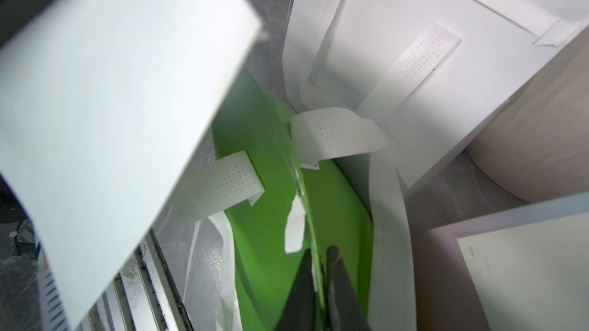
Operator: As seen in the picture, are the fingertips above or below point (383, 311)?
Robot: above
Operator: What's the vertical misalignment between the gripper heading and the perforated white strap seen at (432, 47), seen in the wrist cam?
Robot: up by 7.1 centimetres
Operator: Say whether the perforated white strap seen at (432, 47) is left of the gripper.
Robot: no
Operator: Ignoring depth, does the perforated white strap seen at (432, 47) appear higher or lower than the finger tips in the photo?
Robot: higher
